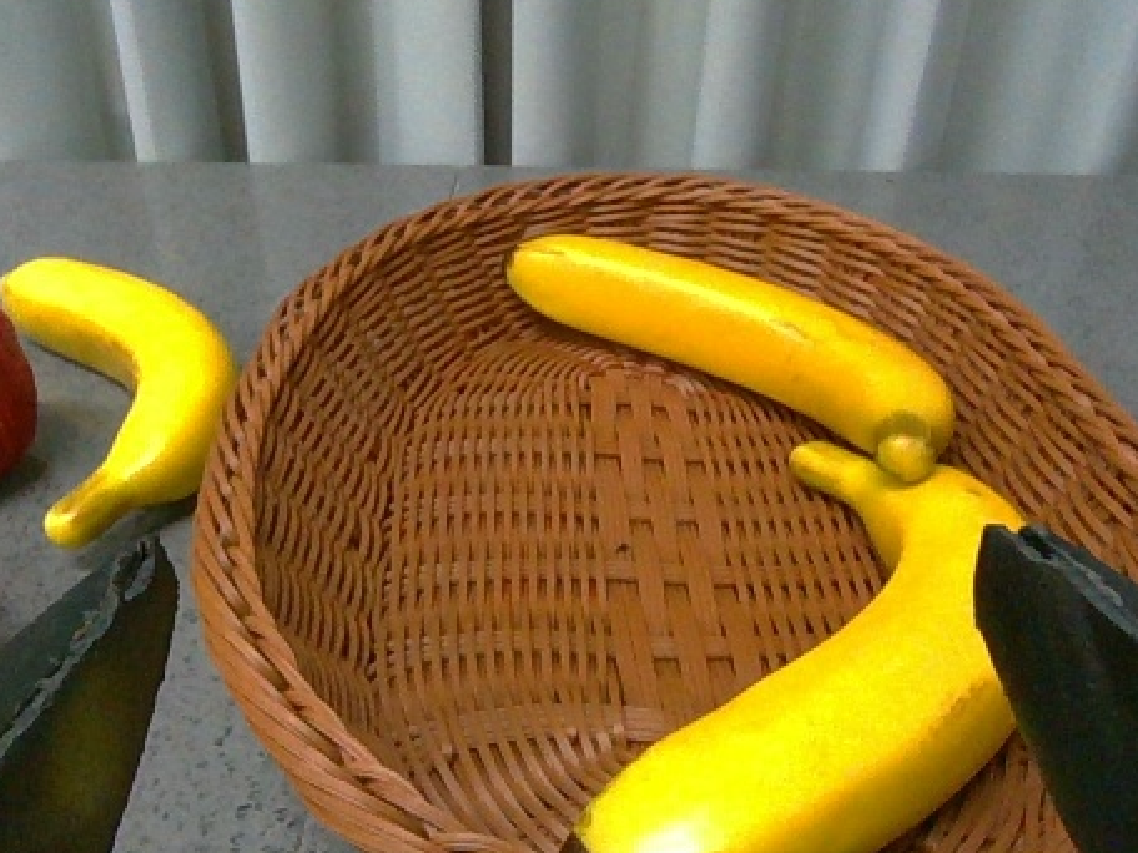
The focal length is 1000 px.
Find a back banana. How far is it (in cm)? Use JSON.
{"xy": [727, 335], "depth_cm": 36.3}
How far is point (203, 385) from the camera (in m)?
0.347
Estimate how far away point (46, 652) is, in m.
0.078
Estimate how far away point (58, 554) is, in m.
0.327
